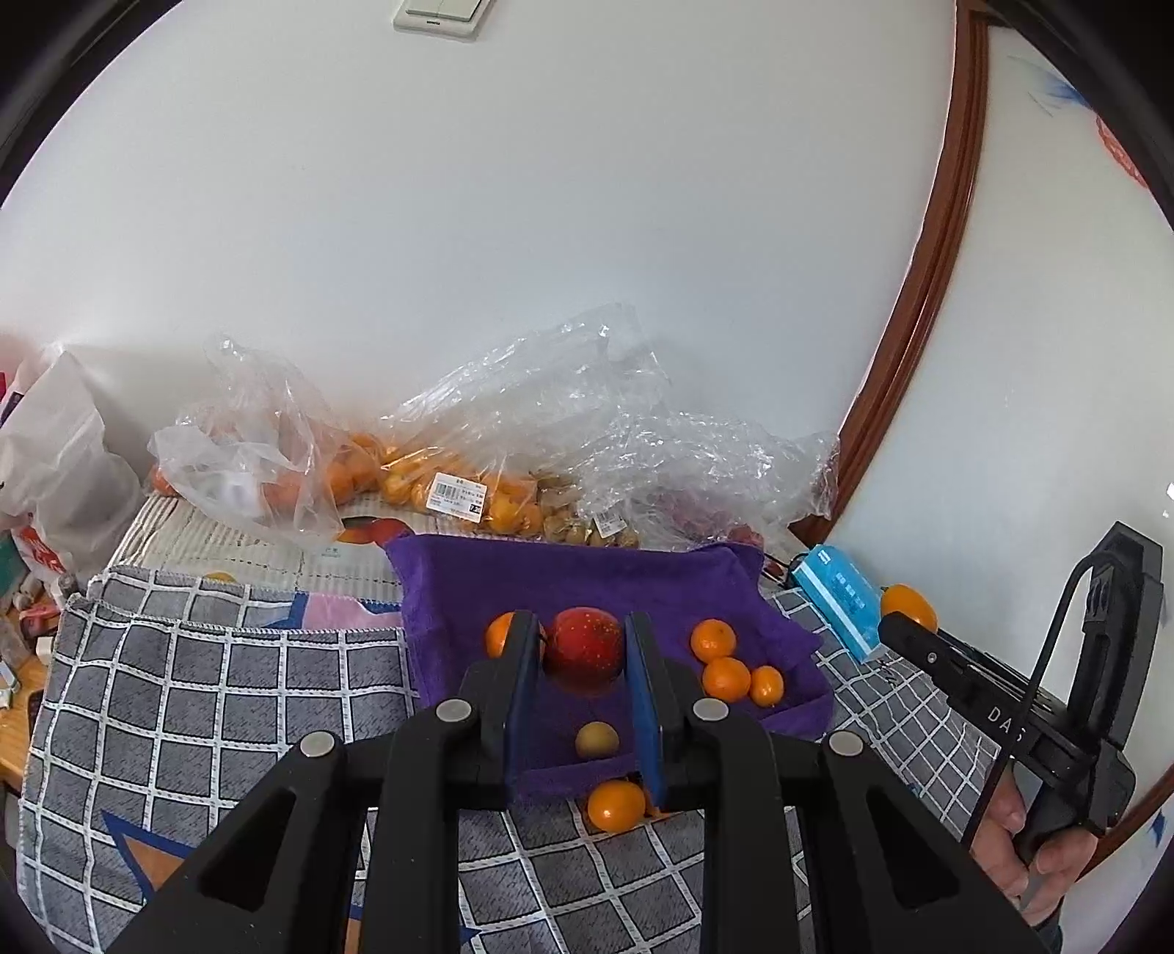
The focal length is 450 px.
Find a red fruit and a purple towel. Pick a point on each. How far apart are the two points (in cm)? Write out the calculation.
Red fruit: at (585, 647), depth ≈ 10.8 cm
Purple towel: at (458, 581), depth ≈ 33.1 cm
Gap across the image ≈ 9.5 cm
Depth gap = 33.1 - 10.8 = 22.3 cm
Total distance = √(gap across the image² + depth gap²) = √(9.5² + 22.3²) = 24.2 cm
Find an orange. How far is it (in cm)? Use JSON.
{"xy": [727, 677], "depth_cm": 32.7}
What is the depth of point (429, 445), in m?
0.414
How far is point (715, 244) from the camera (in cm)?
45.9
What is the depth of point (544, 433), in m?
0.463
